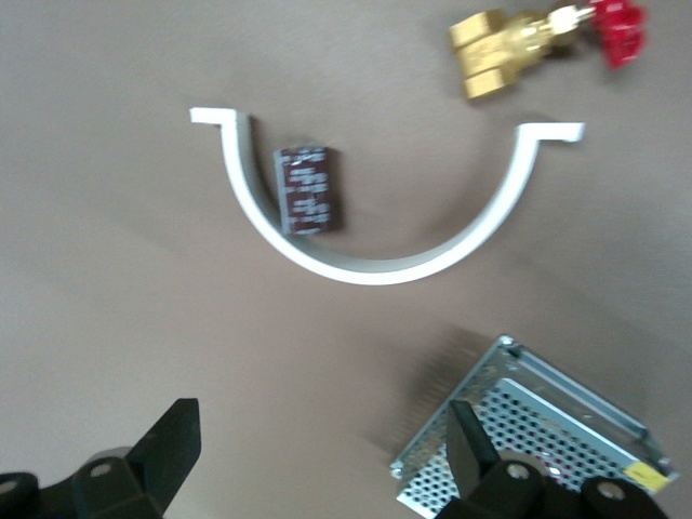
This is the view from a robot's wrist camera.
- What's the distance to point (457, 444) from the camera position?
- 0.134 m
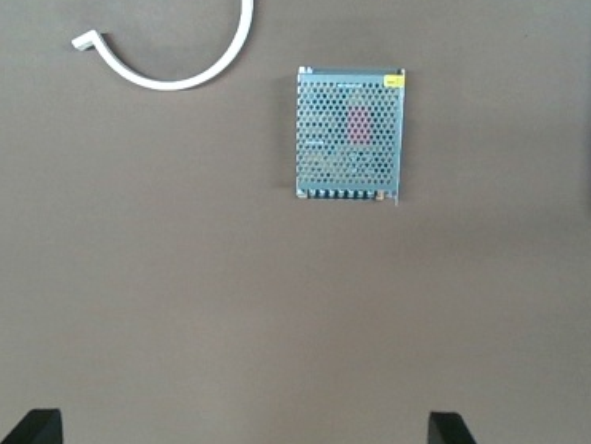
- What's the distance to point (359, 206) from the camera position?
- 0.637 m
